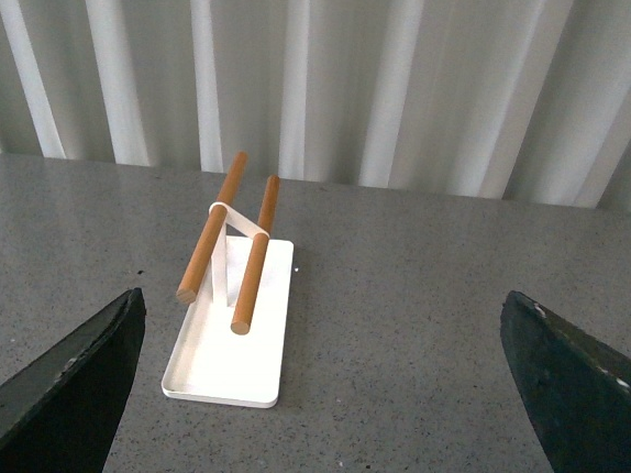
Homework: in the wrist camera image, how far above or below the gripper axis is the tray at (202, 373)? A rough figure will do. 262mm down
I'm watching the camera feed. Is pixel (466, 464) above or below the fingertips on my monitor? below
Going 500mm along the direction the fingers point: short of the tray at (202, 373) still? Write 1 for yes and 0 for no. 0
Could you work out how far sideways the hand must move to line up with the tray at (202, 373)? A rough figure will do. 80mm to the left
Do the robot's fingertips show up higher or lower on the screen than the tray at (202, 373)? higher
